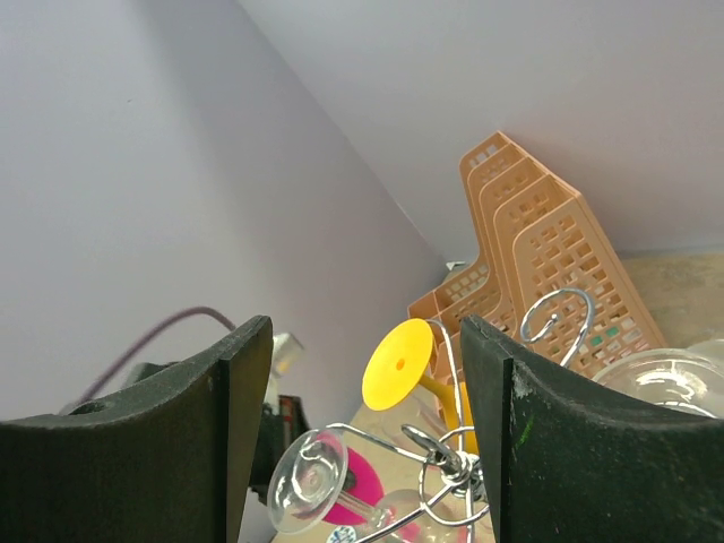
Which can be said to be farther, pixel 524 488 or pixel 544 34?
pixel 544 34

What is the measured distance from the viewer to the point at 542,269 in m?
0.488

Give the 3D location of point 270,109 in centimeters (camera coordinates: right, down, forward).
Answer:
(-19.6, -33.5, 88.0)

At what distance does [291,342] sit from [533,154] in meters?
0.526

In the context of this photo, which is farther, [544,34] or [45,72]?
[45,72]

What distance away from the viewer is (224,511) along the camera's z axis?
100 millimetres

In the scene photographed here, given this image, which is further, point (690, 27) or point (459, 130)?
point (459, 130)

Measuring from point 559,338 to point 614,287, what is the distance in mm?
86

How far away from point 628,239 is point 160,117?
0.829 meters

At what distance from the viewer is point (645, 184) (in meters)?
0.648

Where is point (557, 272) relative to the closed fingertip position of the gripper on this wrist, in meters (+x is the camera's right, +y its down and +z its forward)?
(0.209, -0.022, 0.340)

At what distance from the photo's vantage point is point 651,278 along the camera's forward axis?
664 millimetres

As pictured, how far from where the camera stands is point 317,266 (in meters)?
0.922

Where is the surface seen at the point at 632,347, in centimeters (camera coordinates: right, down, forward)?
(32.6, 8.7, 54.4)

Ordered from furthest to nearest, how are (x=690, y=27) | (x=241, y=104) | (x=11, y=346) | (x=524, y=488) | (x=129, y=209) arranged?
(x=241, y=104)
(x=129, y=209)
(x=11, y=346)
(x=690, y=27)
(x=524, y=488)

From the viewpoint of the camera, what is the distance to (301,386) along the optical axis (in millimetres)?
883

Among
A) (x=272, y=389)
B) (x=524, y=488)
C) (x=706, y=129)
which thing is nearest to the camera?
(x=524, y=488)

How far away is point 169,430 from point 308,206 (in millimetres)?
867

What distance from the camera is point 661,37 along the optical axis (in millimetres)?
505

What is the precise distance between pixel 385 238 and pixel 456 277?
23.4cm

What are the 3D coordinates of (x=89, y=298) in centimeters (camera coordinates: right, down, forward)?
(-44.3, 3.3, 69.7)

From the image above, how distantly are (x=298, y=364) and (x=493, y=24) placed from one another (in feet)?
2.194

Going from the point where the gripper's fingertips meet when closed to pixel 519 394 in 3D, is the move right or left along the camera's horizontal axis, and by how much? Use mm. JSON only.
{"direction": "right", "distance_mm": 32}

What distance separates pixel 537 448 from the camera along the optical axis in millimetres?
82

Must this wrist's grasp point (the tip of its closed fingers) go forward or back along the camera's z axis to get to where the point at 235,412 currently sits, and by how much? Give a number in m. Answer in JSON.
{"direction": "back", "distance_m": 0.042}

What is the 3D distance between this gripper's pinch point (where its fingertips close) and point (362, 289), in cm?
82.9

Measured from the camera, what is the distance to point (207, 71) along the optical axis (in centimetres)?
81.5
